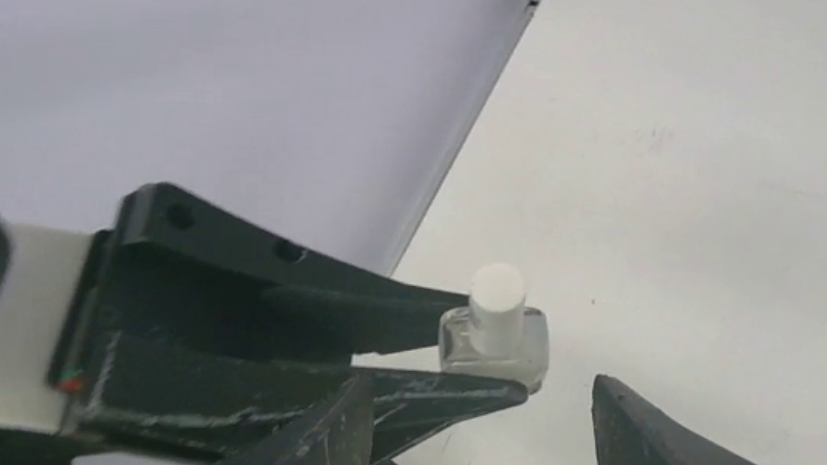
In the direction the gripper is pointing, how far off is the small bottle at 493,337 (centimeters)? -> ~2.5 centimeters
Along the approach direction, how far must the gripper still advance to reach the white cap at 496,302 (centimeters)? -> ~2.3 centimeters
